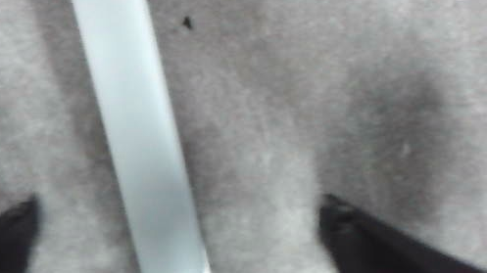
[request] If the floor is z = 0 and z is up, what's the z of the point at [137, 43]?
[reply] 0.7 in
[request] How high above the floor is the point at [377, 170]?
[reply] 0.0 in
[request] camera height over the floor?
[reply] 5.3 in
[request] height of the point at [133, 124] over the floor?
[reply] 0.6 in
